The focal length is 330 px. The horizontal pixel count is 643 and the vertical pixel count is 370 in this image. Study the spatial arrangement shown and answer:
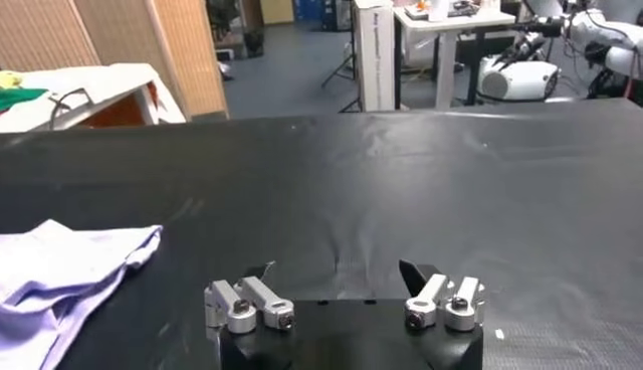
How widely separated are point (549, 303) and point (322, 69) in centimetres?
380.1

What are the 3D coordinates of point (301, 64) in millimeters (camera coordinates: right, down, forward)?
(-264, -1517, 3992)

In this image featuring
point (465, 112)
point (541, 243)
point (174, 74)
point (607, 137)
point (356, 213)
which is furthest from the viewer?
point (174, 74)

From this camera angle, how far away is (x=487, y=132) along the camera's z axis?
462mm

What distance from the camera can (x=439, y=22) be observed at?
1153mm

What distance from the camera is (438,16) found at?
117.5cm

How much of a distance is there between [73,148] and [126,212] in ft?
0.929

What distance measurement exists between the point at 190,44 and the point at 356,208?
7.764 feet

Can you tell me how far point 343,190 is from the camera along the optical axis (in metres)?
0.386

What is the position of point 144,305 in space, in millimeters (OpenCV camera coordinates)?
(-153, 98, 280)

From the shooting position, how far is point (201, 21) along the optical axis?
2325 millimetres

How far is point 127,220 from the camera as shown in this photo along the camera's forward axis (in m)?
0.383

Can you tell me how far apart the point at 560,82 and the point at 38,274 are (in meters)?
3.334

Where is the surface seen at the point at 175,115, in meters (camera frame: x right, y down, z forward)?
(-0.569, -0.289, 1.263)

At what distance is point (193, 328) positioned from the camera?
25.6cm

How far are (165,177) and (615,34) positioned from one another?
5.085ft

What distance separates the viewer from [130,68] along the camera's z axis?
1.094 m

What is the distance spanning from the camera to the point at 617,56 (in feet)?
4.612

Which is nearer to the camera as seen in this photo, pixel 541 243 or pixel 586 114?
pixel 541 243

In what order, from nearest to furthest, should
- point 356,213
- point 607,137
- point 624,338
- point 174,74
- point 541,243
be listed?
point 624,338, point 541,243, point 356,213, point 607,137, point 174,74

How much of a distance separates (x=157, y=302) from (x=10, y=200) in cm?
34.2

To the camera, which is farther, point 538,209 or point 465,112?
point 465,112

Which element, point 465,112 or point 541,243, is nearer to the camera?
point 541,243
